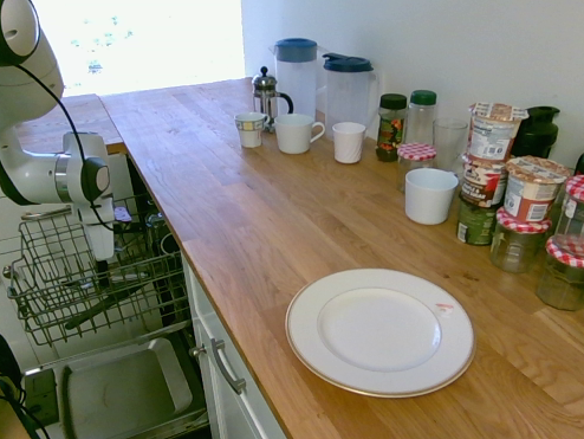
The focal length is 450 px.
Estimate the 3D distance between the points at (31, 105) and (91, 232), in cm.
31.0
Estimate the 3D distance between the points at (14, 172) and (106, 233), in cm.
20.0
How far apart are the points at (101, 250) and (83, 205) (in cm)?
10.3
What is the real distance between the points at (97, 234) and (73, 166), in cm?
15.4
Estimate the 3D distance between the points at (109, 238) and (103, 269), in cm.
13.3
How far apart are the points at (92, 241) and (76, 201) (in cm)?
9.8
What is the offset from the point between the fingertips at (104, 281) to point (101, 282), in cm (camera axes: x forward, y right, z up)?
-1.2, -0.3, -0.2
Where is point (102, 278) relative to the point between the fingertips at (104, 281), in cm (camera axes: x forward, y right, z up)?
-1.6, 0.1, 0.7
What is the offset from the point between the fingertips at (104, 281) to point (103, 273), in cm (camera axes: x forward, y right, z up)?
-2.1, 0.6, 1.8
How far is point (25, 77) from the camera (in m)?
0.651
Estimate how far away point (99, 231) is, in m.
0.945
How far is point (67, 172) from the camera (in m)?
0.849
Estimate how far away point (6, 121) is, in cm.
71.7
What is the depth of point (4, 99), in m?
0.673
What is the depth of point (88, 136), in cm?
91.9
